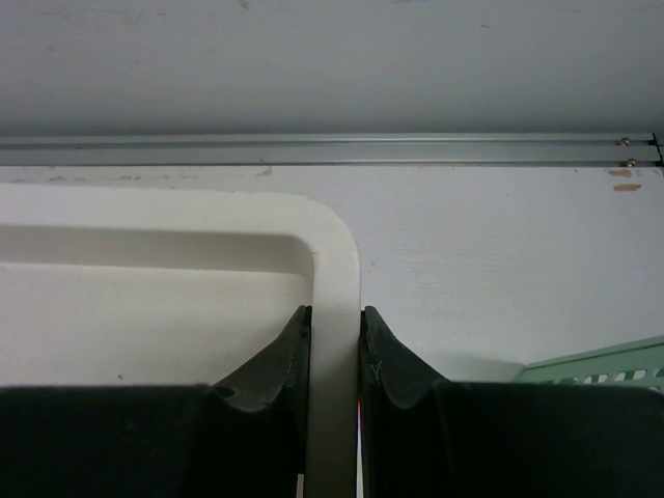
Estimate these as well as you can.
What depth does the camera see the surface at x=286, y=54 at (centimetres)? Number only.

39.6

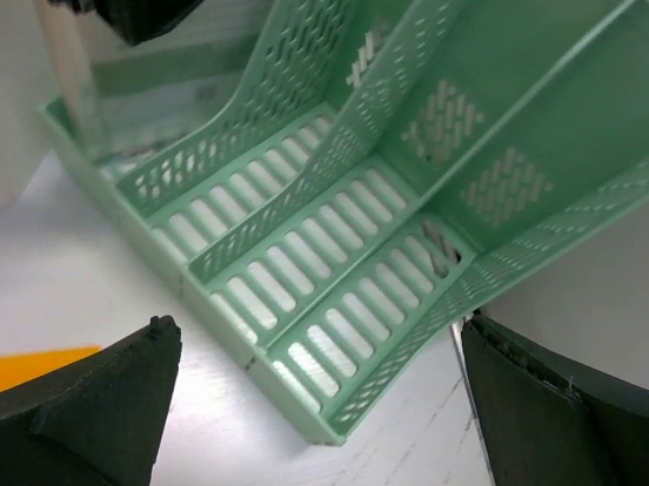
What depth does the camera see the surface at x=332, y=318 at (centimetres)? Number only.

41.7

